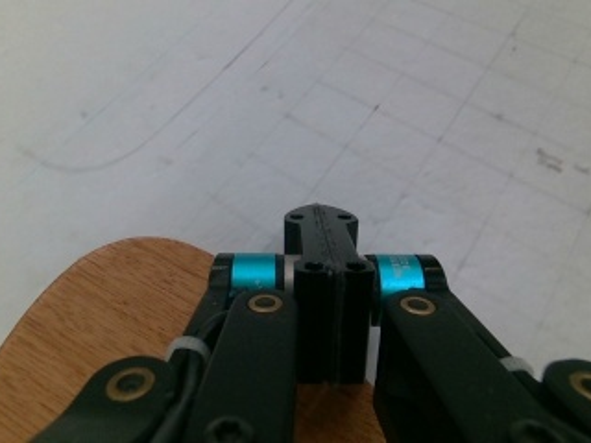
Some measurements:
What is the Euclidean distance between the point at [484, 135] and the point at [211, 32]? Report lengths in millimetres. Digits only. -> 109
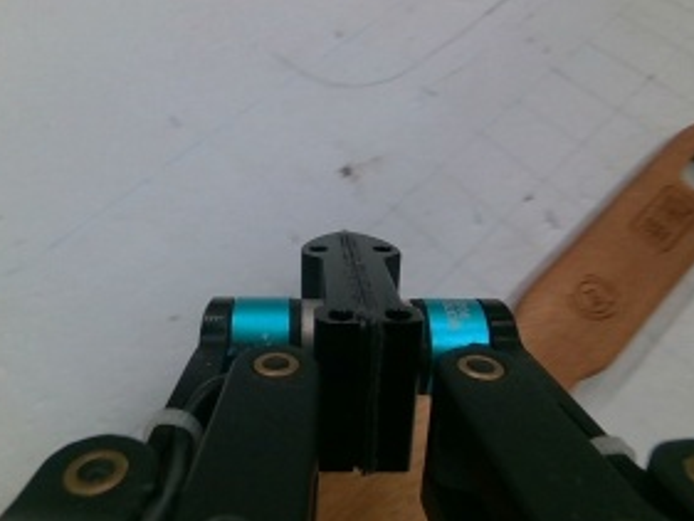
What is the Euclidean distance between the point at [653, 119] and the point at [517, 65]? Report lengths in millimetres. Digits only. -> 45
